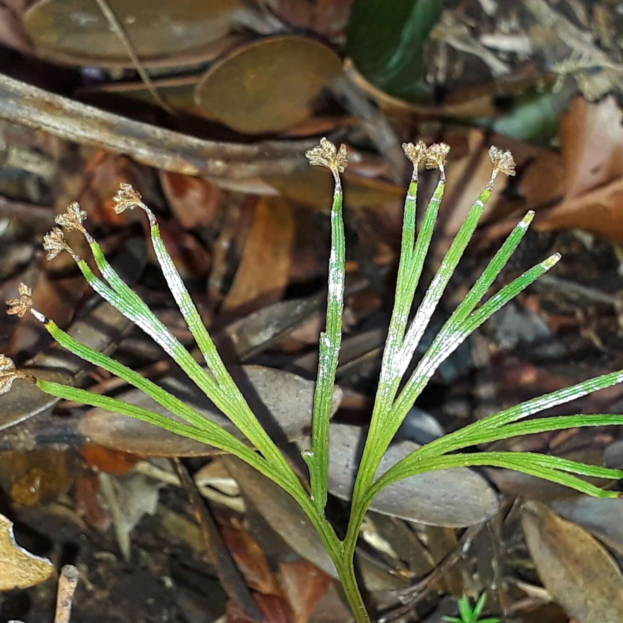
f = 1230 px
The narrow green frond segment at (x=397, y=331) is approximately 2 mm in width.
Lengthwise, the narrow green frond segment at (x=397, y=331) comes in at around 48 mm.
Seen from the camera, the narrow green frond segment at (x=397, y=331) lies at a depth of 170 mm.
